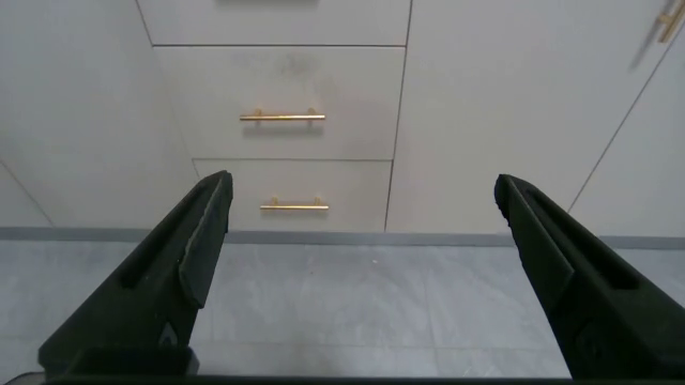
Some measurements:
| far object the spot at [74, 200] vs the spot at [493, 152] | The spot at [74, 200]. |
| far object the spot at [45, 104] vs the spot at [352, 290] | The spot at [352, 290]. |
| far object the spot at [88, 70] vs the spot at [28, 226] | The spot at [28, 226]. |
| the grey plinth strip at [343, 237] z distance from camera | 0.91 m. |
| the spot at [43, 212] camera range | 0.88 m. |
